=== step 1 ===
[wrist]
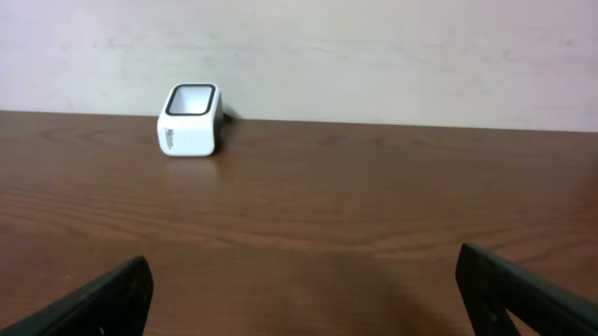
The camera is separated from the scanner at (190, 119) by 18.1 inches.
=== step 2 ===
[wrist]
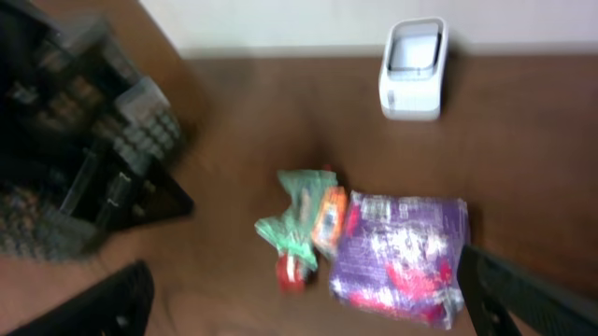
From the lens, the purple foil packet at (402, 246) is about 11.9 inches away.
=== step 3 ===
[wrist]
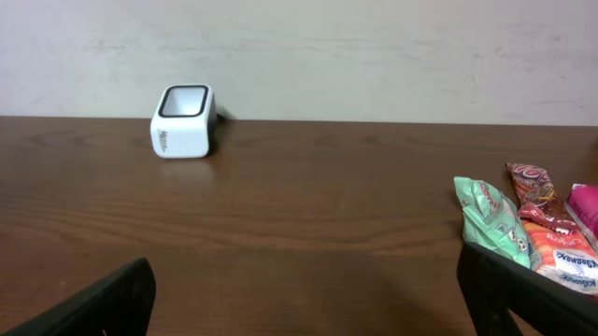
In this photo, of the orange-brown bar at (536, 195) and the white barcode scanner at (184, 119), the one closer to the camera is the orange-brown bar.
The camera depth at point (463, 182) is 13.8 inches.
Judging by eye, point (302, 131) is 22.5 inches from the camera.
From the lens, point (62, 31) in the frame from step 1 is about 22.0 inches away.
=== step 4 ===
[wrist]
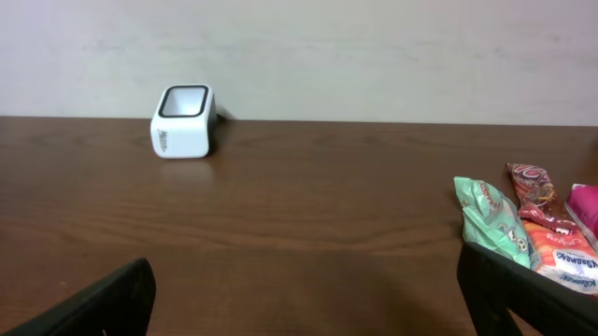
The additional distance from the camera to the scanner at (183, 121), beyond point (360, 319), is 7.8 inches.
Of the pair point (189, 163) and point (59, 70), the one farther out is point (59, 70).
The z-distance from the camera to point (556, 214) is 12.3 inches.
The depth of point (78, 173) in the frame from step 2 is 9.2 inches.
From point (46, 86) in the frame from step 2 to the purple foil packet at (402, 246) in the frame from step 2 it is 13.1 inches.
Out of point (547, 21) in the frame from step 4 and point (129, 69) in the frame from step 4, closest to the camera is point (547, 21) in the frame from step 4.
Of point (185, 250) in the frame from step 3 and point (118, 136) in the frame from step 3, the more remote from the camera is point (118, 136) in the frame from step 3.
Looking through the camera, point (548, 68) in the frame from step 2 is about 16.9 inches away.
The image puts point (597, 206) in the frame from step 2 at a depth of 12.3 inches.
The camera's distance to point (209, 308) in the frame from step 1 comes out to 10.3 inches.
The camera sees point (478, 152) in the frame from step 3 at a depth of 19.8 inches.
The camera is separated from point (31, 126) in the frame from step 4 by 23.4 inches.
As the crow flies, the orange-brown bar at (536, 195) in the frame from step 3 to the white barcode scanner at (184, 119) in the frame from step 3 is 18.4 inches.
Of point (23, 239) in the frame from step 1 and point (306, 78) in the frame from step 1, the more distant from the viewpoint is point (306, 78) in the frame from step 1.
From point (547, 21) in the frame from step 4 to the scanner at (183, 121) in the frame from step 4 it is 23.6 inches.
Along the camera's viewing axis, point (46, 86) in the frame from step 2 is 8.9 inches out.
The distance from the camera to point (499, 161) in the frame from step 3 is 18.7 inches.
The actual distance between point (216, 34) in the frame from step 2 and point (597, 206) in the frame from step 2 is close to 32.4 inches.
